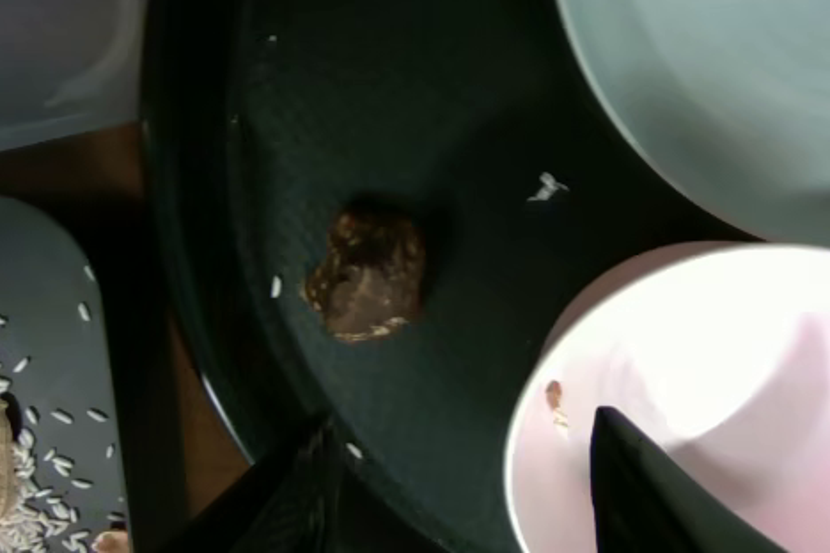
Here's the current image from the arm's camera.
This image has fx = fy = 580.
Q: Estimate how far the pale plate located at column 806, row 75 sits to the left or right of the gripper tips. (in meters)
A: 0.096 right
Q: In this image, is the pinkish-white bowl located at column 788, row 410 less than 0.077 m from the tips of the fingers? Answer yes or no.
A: no
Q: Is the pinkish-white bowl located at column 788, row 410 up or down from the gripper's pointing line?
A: down
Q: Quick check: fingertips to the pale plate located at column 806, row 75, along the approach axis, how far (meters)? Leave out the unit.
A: 0.094
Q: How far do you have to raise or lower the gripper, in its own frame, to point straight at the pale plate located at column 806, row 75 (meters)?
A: 0.042 up
